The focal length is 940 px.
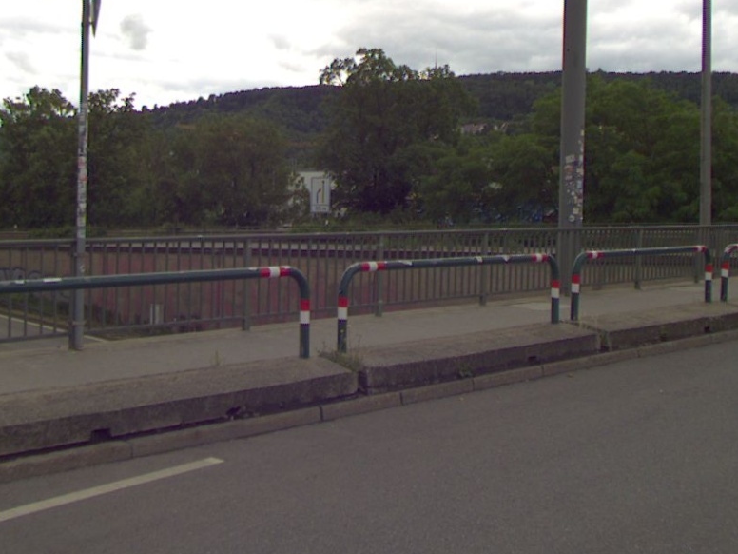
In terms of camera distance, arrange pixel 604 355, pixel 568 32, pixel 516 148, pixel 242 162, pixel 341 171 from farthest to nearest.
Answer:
pixel 242 162 → pixel 341 171 → pixel 516 148 → pixel 568 32 → pixel 604 355

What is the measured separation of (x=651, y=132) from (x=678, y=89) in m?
2.42

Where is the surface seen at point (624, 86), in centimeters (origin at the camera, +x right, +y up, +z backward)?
(1338, 980, -5130)

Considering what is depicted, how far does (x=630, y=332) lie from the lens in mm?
10009

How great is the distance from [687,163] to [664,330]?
39747 mm

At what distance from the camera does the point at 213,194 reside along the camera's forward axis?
72783 mm

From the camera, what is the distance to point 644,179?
46934mm

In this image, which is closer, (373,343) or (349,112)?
(373,343)

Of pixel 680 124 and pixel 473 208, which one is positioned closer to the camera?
pixel 680 124

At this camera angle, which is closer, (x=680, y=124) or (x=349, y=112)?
(x=680, y=124)

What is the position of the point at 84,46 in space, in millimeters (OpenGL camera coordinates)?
(-2579, 2005, -8211)

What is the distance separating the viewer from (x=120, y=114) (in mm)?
73413

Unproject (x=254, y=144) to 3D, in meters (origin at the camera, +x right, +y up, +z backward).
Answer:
(-8.30, 9.21, -67.21)

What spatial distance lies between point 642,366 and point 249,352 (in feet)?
12.0

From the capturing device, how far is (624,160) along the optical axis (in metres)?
46.6

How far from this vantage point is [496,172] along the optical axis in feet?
176

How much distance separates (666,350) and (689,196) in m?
38.1

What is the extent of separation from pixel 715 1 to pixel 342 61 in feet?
110

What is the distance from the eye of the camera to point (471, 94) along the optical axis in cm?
6136

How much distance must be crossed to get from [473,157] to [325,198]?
897cm

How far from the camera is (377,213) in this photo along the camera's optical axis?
55983mm

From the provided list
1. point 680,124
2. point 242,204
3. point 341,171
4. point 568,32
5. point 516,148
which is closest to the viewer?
point 568,32

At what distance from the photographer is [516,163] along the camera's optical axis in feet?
157
